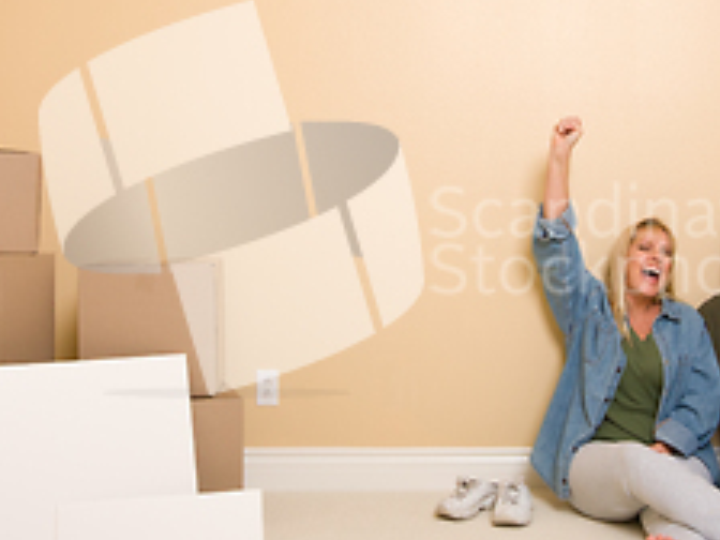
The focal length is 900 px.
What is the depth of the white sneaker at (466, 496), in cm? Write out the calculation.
Edge pixels: (439, 502), (494, 502)
Real size parallel to the image plane ≈ 15.3 cm
Apparent size = 494 − 439 = 55 px
Distance = focal length × real size ÷ apparent size = 900 × 15.3 ÷ 55 = 250.4 cm
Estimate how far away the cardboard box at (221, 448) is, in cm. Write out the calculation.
Edge pixels: (216, 395), (223, 491)
Real size parallel to the image plane ≈ 25.3 cm
Apparent size = √((223 − 216)² + (491 − 395)²) = 96 px
Distance = focal length × real size ÷ apparent size = 900 × 25.3 ÷ 96 = 237.2 cm
